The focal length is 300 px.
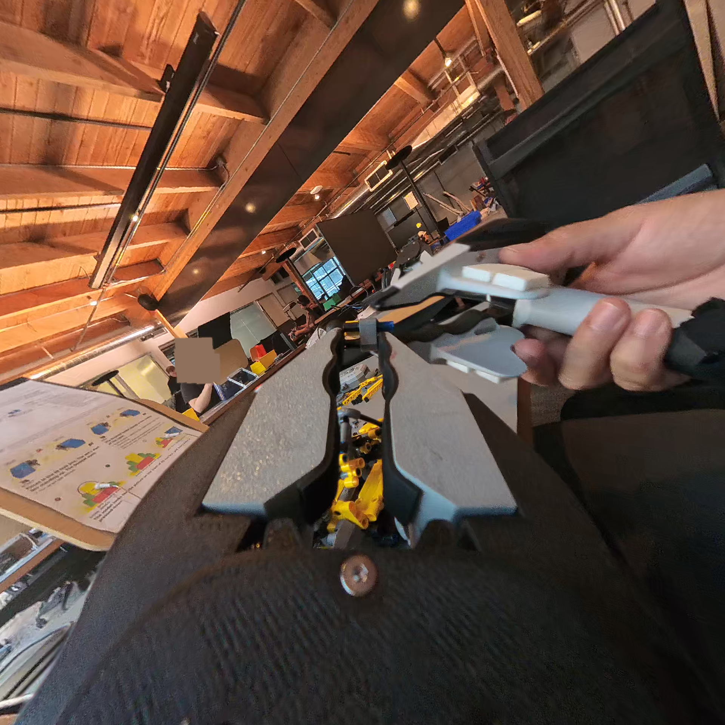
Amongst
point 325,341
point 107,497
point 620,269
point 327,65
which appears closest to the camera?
point 325,341

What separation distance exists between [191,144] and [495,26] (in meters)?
3.558

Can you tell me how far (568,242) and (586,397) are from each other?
561mm

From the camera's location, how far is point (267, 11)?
9.566ft

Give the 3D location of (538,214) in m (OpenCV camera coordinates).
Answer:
(0.549, -0.462, 0.950)

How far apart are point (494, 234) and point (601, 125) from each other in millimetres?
975

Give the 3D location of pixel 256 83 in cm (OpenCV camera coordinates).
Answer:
(-126.5, -333.2, 363.4)

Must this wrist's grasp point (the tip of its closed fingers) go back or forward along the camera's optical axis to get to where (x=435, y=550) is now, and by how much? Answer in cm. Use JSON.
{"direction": "back", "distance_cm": 9.9}

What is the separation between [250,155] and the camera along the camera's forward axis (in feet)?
13.892

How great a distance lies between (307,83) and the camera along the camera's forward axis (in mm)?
3545

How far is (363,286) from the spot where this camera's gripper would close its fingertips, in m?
3.867

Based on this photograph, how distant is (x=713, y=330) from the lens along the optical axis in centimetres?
12.7

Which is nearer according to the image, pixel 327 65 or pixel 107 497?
pixel 107 497

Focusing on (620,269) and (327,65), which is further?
(327,65)

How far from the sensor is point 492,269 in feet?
0.523

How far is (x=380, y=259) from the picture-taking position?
1.626 meters

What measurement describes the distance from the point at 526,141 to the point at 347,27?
3.781m

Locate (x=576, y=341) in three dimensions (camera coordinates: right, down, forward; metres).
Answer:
(0.110, -0.011, 0.156)

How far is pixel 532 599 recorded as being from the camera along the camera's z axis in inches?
1.85

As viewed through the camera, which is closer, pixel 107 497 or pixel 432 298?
pixel 432 298

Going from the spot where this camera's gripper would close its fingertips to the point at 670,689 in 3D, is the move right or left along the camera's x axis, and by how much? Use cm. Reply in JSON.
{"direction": "right", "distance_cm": 4.2}

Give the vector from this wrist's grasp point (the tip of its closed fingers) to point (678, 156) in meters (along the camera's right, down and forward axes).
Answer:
(0.808, -0.512, 0.625)

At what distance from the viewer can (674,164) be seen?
2.588 ft

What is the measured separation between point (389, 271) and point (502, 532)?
0.812 meters

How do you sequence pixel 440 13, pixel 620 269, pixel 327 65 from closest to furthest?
pixel 620 269, pixel 440 13, pixel 327 65

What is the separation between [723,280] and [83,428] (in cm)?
83.1

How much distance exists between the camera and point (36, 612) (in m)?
1.178
